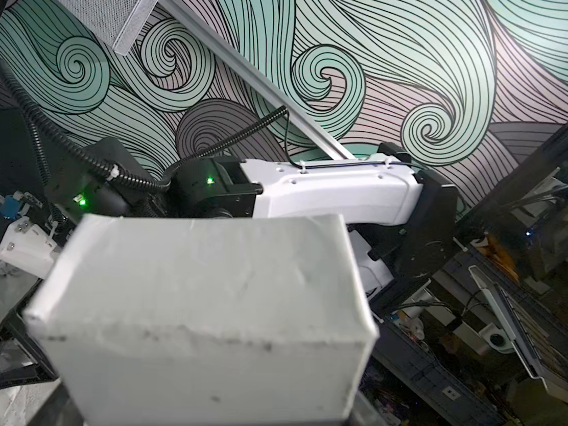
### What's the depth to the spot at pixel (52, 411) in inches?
~2.8 inches.

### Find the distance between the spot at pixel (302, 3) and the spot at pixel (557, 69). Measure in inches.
~17.4 inches.

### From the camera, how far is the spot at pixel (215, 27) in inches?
~25.3 inches.

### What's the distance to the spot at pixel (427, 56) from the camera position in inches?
~26.9 inches.

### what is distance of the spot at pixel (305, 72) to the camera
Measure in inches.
~26.7 inches.

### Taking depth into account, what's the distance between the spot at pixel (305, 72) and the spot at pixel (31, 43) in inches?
~23.3 inches.

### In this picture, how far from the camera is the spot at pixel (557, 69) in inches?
~27.7 inches.

